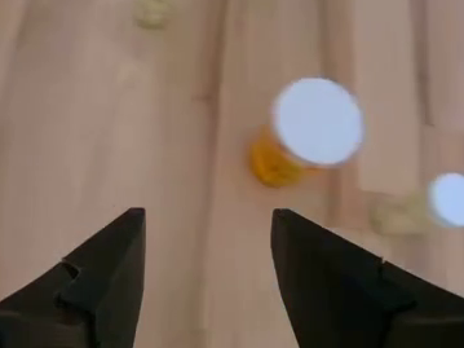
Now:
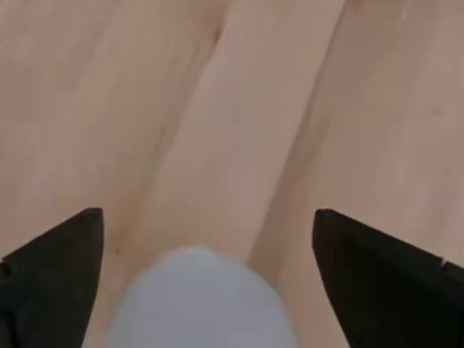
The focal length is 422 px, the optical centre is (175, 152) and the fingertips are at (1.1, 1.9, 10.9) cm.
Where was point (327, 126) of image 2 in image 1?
[11, 128]
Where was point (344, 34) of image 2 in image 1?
[17, 62]
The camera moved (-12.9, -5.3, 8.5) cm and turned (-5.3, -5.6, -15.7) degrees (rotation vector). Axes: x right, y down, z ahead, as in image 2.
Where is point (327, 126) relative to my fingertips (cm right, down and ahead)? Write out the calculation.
Same point in image 1: (11, 128)
Lens distortion: small
Corrected for the turn = (11, 128) rotated by (5.3, 5.6, 15.7) degrees = (72, 53)
Parallax in x = 72 - 327 = -255 px
Pixels from centre = 72 - 175 = -103 px
Depth = (focal length * move right - pixels from centre * move ahead) / parallax = (422 * (-12.9) - (-103) * 8.5) / (-255) = (-5443.8 - (-875.5)) / (-255) = -4568.3 / (-255) = 17.9 cm
Right of the camera = (x - centre x) * depth / focal length = (327 - 175) * 17.9 / 422 = 6.4 cm
Down from the camera = (y - centre y) * depth / focal length = (126 - 152) * 17.9 / 422 = -1.1 cm
From the fingertips = (right, down, depth) - fingertips = (6.4, -1.1, 17.9) - (1.1, 1.9, 10.9) = (5.3, -3.0, 7.0) cm
Between the fingers? no
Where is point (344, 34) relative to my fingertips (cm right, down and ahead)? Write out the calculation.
Same point in image 1: (17, 62)
Lens distortion: small
Corrected for the turn = (17, 62) rotated by (5.3, 5.6, 15.7) degrees = (93, -10)
Parallax in x = 93 - 344 = -251 px
Pixels from centre = 93 - 175 = -82 px
Depth = (focal length * move right - pixels from centre * move ahead) / parallax = (422 * (-12.9) - (-82) * 8.5) / (-251) = (-5443.8 - (-697)) / (-251) = -4746.8 / (-251) = 18.9 cm
Right of the camera = (x - centre x) * depth / focal length = (344 - 175) * 18.9 / 422 = 7.6 cm
Down from the camera = (y - centre y) * depth / focal length = (34 - 152) * 18.9 / 422 = -5.3 cm
From the fingertips = (right, down, depth) - fingertips = (7.6, -5.3, 18.9) - (1.1, 1.9, 10.9) = (6.5, -7.2, 8.0) cm
Between the fingers? no
